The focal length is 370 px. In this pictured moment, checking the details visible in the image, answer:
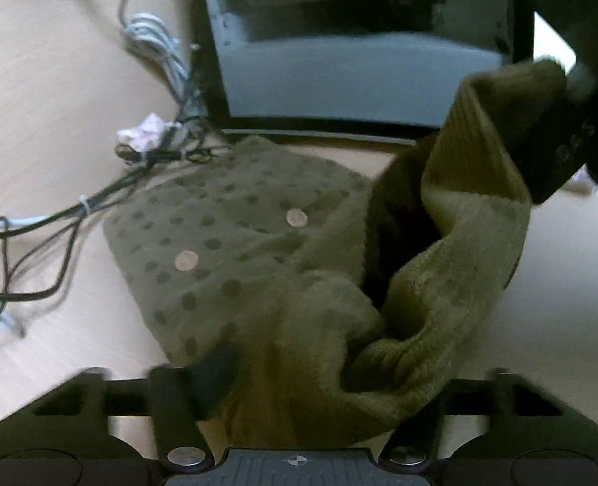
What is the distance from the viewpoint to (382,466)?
59 millimetres

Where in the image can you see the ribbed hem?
(488, 128)

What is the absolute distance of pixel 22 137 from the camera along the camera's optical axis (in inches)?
10.75

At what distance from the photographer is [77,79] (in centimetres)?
31.4

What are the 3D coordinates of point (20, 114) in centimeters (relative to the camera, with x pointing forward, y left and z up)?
(26.5, 26.3, 12.5)

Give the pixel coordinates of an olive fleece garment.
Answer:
[245,247]

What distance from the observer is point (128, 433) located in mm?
151

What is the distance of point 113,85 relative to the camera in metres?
0.359

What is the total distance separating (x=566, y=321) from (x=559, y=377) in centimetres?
4.2

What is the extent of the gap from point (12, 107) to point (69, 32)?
0.337 feet

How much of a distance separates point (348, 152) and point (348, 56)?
0.342ft

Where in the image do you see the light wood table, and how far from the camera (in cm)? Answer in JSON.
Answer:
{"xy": [21, 93], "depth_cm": 26.0}

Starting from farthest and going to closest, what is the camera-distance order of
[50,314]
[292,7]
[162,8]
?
[162,8]
[292,7]
[50,314]

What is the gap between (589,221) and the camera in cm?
24.5

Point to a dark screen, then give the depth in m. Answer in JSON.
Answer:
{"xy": [344, 28], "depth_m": 0.321}

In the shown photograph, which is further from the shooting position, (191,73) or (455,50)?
(191,73)

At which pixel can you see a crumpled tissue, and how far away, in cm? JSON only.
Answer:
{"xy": [145, 130], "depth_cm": 38.9}

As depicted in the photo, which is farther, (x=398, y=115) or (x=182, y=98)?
(x=182, y=98)

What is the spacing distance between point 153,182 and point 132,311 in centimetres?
19.7

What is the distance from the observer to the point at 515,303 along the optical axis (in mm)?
195

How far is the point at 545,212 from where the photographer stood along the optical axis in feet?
0.865

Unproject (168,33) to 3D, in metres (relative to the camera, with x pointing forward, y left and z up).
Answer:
(0.371, 0.154, 0.250)
